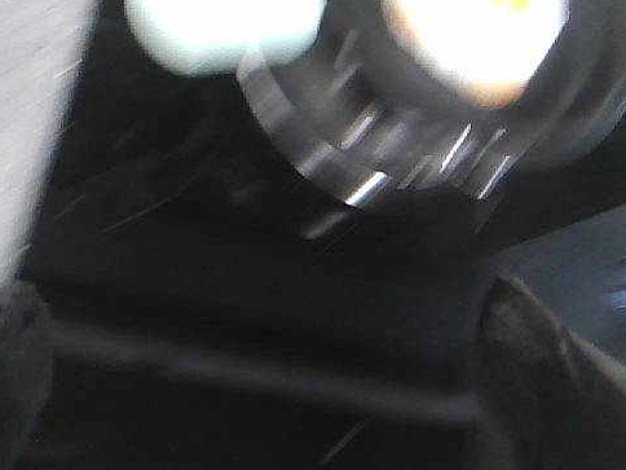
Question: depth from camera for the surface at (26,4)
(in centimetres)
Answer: about 25.8 cm

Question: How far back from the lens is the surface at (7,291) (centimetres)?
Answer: about 8.6 cm

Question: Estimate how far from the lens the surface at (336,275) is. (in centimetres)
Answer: about 29.2 cm

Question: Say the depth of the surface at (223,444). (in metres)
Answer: about 0.253 m

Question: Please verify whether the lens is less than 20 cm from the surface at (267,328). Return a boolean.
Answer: false

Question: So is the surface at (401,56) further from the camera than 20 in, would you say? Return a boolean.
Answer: false

